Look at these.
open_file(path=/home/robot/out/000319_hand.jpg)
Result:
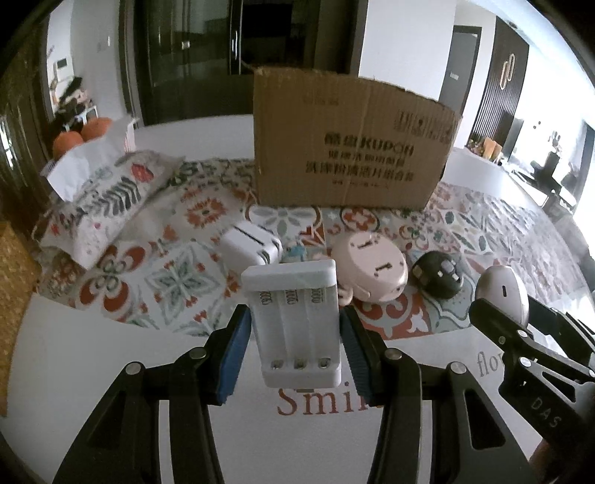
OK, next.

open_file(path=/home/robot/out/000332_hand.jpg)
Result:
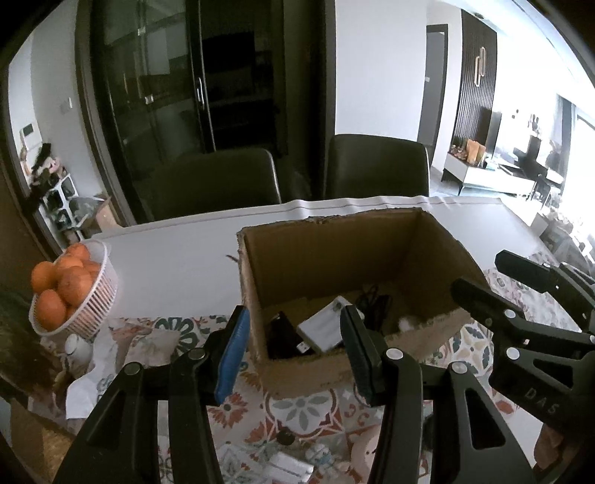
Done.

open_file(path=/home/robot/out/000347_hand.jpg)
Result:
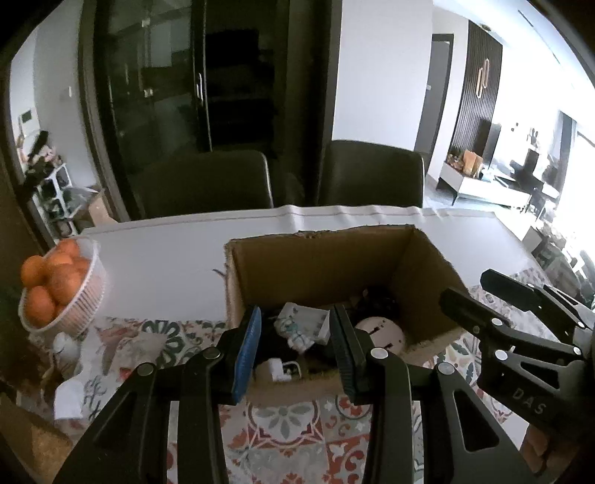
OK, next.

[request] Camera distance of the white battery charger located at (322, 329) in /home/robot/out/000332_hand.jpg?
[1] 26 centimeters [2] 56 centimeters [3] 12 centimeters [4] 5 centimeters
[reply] [1]
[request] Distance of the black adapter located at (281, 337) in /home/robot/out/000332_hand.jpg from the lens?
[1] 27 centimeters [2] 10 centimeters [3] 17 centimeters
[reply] [1]
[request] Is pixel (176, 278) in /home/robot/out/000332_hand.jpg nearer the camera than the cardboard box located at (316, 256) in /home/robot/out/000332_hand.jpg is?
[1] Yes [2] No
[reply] [2]
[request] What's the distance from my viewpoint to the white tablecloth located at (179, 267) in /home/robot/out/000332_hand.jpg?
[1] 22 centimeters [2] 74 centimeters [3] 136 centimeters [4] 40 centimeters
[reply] [4]
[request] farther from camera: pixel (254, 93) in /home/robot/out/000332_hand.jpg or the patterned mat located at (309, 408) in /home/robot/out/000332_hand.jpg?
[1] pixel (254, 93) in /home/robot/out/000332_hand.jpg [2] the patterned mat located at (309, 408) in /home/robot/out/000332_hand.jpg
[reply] [1]
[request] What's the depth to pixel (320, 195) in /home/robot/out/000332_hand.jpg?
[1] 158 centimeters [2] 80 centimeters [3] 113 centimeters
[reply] [1]
